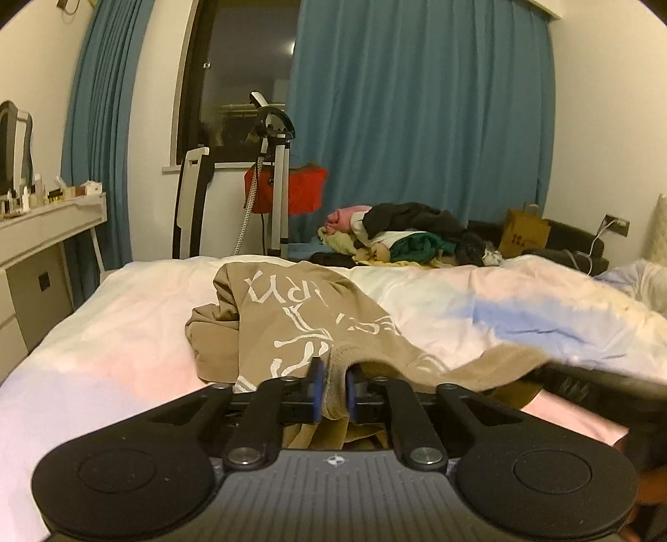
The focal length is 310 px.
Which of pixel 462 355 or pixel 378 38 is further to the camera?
pixel 378 38

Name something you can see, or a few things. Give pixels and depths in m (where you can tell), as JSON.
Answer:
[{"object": "bed", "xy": [125, 333], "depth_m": 0.343}, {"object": "white dresser", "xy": [37, 233]}, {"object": "garment steamer stand", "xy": [279, 174], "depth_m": 1.034}, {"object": "tan sweatshirt", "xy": [292, 308]}]

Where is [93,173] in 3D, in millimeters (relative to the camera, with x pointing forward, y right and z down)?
(1279, -1418, -670)

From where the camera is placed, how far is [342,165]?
1.548 m

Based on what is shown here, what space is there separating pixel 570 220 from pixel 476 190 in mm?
703

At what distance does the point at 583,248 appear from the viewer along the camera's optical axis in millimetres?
1300

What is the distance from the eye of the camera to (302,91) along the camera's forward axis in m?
1.336

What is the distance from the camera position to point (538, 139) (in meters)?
1.607

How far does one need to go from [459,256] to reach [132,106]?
6.534 ft

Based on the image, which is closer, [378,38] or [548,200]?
[378,38]

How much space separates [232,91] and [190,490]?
1982 millimetres

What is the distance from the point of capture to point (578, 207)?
1470 mm

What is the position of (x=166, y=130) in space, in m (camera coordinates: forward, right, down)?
(1.397, -0.972, -0.906)

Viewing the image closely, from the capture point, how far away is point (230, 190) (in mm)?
1577

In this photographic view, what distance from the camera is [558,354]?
16.46 inches

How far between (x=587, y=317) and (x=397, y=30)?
5.619ft

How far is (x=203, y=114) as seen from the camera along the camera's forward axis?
1.516 metres

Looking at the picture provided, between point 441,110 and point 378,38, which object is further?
point 441,110
